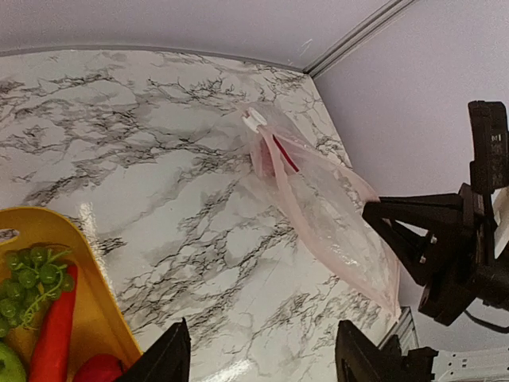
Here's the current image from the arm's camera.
<question>The yellow bin seen at <101, 330> sits on which side of the fingers, left or right?</question>
<answer>left</answer>
<question>From the end effector's own viewpoint, up or down to point at the yellow bin seen at <101, 330>?</question>
<answer>down</answer>
<question>how far do I still have to push forward to be even with the yellow bin seen at <101, 330>
Use centimetres. No need to be exact. Digits only.</question>
<answer>9</answer>
